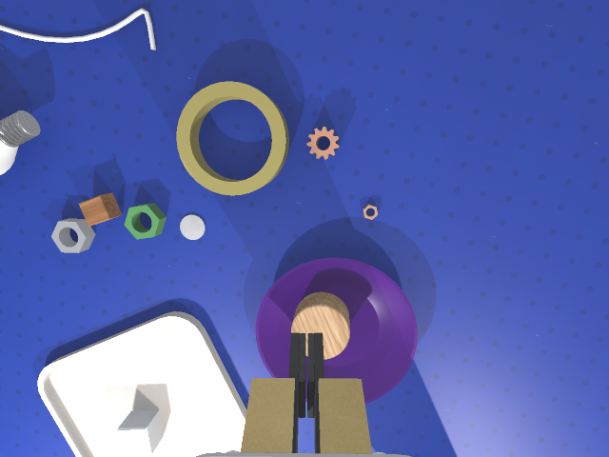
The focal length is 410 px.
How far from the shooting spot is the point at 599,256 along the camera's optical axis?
386mm

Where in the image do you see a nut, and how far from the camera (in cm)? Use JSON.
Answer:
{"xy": [370, 207], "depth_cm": 38.9}

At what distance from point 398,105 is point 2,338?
0.49 m

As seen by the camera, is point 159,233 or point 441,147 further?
point 159,233

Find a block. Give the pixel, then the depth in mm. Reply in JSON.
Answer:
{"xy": [100, 208], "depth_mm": 395}

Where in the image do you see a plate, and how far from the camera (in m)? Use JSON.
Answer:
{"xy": [369, 316], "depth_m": 0.413}

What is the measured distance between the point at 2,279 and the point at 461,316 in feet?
1.60

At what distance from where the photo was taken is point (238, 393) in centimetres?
44.8

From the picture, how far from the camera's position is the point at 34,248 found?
436 mm

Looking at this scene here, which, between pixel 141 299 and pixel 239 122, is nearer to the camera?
pixel 239 122

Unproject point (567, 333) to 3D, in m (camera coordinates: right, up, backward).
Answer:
(0.258, -0.103, -0.403)

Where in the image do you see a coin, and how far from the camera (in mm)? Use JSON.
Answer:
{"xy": [192, 227], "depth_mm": 414}

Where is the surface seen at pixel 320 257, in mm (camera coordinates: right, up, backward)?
(16, -29, -410)

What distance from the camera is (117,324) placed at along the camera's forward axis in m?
0.45

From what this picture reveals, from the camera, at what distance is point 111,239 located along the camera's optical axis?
42.6cm

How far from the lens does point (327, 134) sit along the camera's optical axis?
0.36 metres

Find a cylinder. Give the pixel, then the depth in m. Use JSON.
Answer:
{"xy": [324, 320], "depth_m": 0.379}

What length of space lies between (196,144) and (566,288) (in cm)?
38.1

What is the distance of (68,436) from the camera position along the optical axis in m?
0.46

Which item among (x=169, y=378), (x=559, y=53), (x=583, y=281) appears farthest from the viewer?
(x=169, y=378)

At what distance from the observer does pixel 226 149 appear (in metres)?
0.40

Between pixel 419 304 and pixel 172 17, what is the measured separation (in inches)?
14.20

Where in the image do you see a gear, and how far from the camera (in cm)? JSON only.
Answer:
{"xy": [315, 139], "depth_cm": 36.6}
